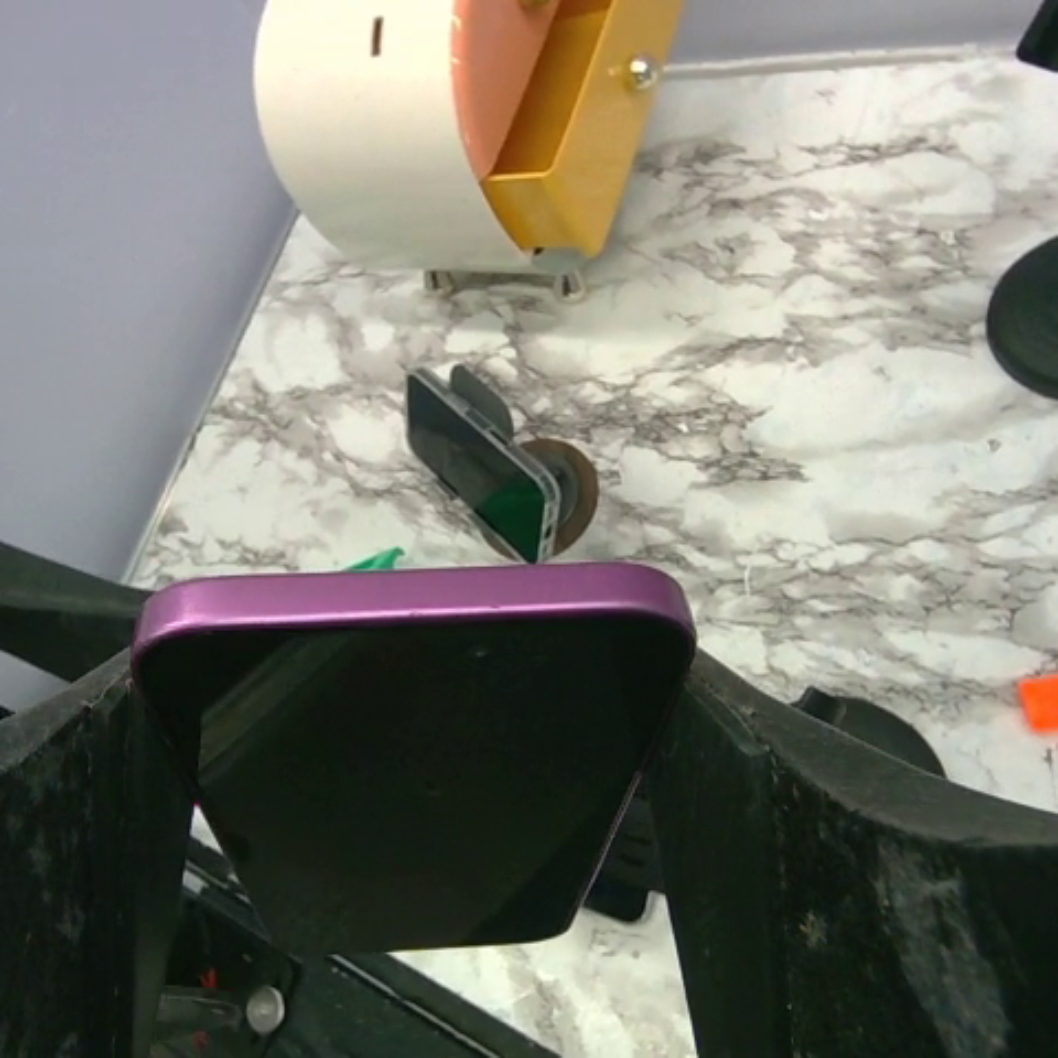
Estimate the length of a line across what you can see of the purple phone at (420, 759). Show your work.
Actual span: about 6.5 cm
Edge pixels: (196, 768), (650, 750)
Span in pixels = sqrt((650 - 196)^2 + (768 - 750)^2) = 454 px
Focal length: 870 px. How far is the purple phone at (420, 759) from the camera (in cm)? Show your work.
Distance = focal length * actual span / span in pixels = 870 * 6.5 / 454 = 12.5 cm
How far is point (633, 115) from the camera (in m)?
0.561
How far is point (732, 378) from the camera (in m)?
0.593
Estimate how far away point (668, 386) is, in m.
0.613
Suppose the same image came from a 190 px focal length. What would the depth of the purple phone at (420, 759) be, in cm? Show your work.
Distance = focal length * actual span / span in pixels = 190 * 6.5 / 454 = 2.7 cm
